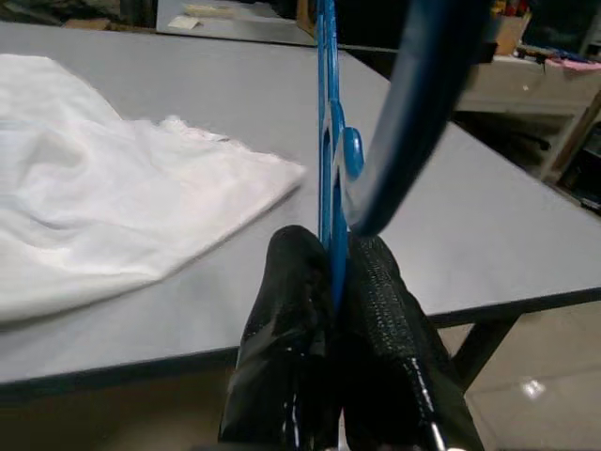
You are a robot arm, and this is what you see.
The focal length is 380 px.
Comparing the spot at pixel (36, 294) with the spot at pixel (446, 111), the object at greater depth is the spot at pixel (36, 294).
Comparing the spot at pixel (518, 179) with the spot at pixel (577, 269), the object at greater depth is the spot at pixel (518, 179).
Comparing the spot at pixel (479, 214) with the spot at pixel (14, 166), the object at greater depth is the spot at pixel (479, 214).
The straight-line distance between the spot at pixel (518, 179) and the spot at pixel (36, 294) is 43.4 centimeters.
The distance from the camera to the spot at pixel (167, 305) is 21.7 centimeters.
